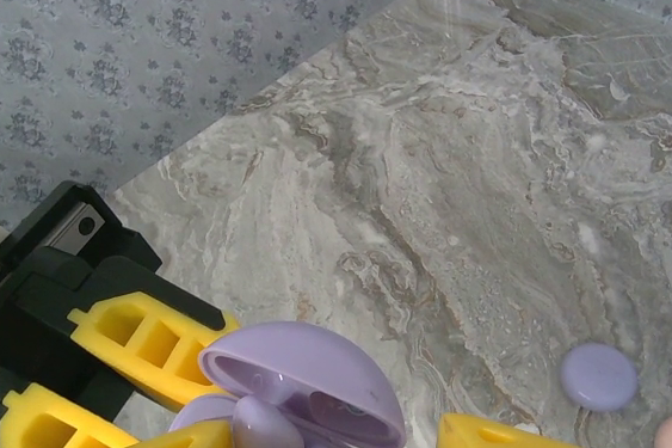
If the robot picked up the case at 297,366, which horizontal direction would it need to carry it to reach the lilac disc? Right.
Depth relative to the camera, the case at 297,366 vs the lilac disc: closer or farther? Closer.
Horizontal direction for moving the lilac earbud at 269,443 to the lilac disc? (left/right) Right.
